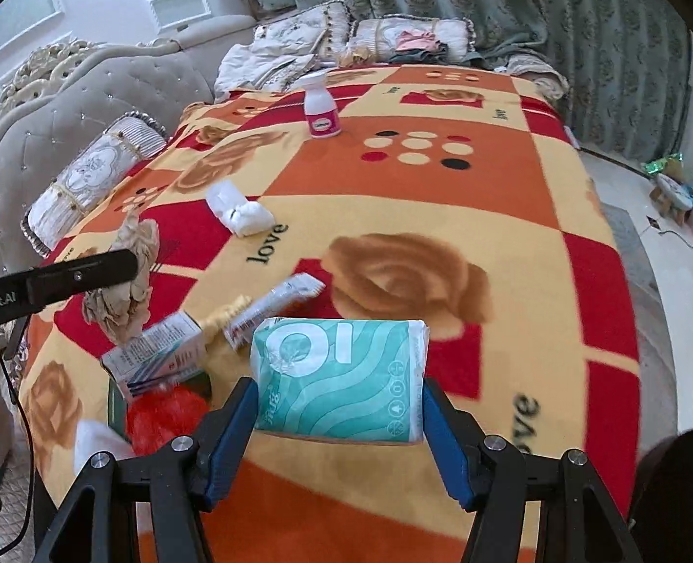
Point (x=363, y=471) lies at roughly fifteen centimetres from the camera.
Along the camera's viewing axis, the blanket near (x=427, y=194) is thirty centimetres out.
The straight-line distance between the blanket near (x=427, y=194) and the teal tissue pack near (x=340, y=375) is twenty-five centimetres.
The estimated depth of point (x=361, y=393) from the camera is ten centimetres.
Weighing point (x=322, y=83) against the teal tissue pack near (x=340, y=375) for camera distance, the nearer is the teal tissue pack near (x=340, y=375).
